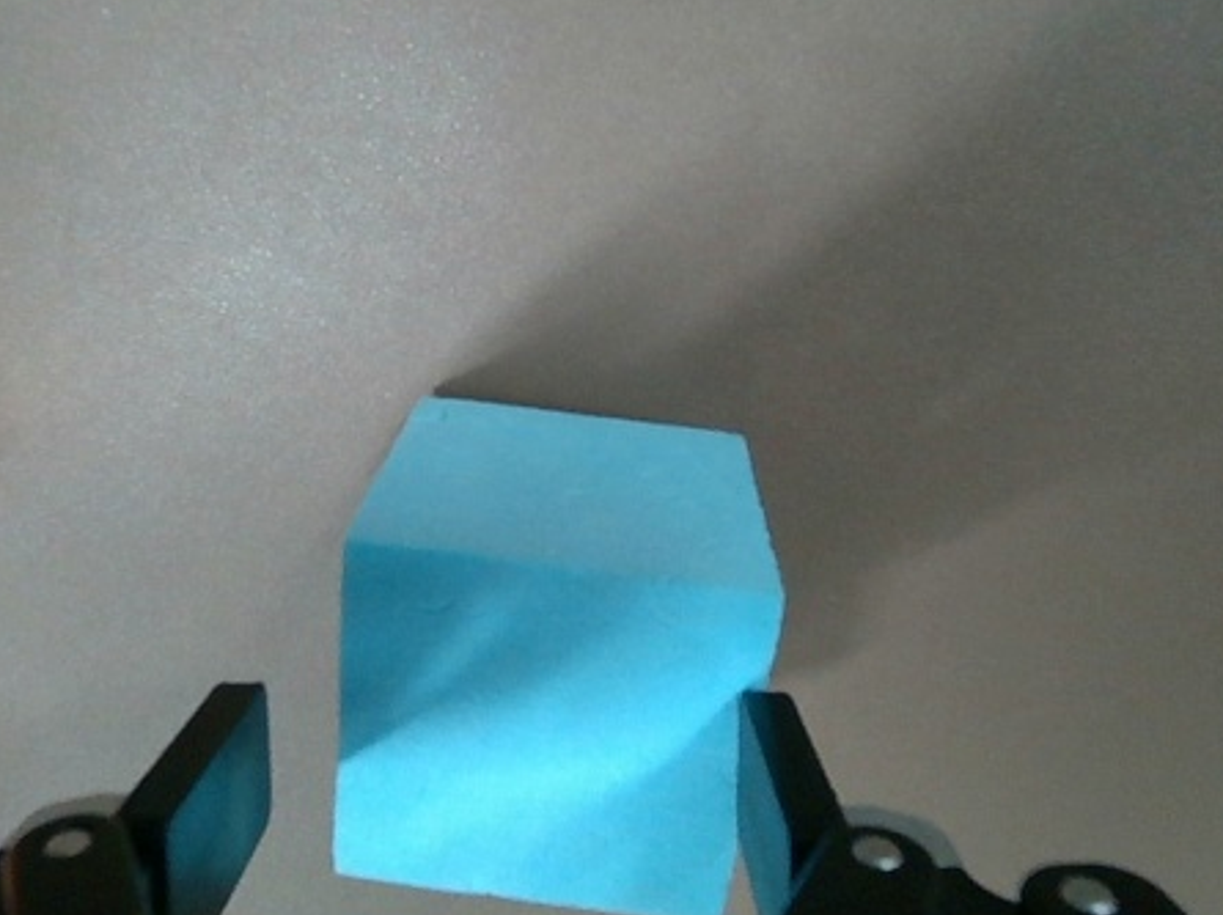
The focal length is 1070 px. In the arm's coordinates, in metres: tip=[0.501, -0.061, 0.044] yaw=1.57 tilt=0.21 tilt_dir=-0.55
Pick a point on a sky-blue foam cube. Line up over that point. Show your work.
Sky-blue foam cube: pixel (556, 655)
Going straight down, the gripper lands at: (502, 766)
Offset right in the image: about 0.010 m
Offset up in the image: about 0.025 m
Image right, in the arm's axes = (cos(yaw), sin(yaw)) = (cos(1.57), sin(1.57)) = (0.001, 1.000)
Image up, in the arm's axes = (-sin(yaw), cos(yaw)) = (-1.000, 0.001)
Move = offset right * image right + offset up * image up = 0.010 * (0.001, 1.000) + 0.025 * (-1.000, 0.001) = (-0.025, 0.010) m
New position = tip + move = (0.501, -0.061) + (-0.025, 0.010) = (0.476, -0.051) m
Length of the move = sqrt((-0.025)^2 + 0.010^2) = 0.027 m
Lined up before moving (within 0.02 m)? 0.027 >= 0.02, so no
